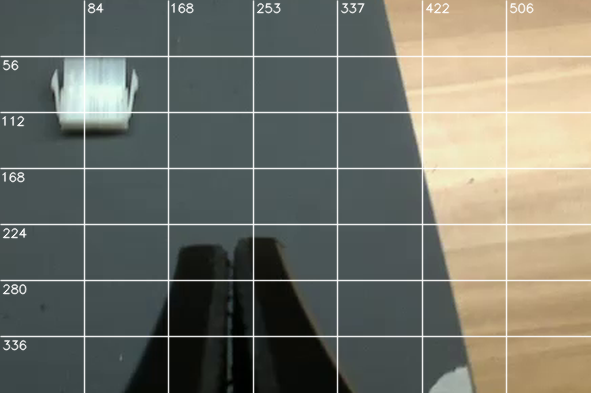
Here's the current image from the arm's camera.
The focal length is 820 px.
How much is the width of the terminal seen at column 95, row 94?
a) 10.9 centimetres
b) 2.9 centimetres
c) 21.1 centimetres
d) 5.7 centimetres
b)
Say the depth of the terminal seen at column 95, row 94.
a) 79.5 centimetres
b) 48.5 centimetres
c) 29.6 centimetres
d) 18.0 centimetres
c)
